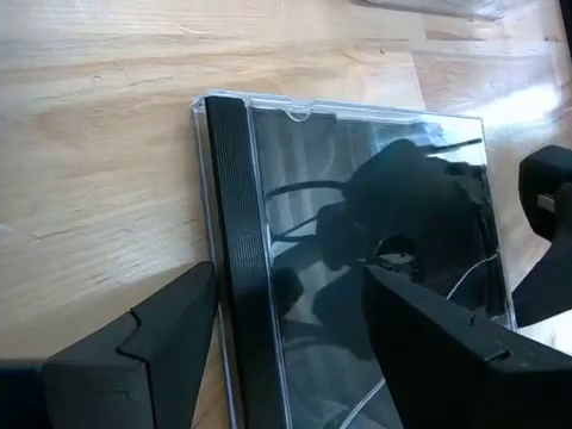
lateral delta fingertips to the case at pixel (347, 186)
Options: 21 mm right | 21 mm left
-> 21 mm right
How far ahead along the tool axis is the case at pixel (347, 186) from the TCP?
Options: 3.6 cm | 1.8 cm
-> 3.6 cm
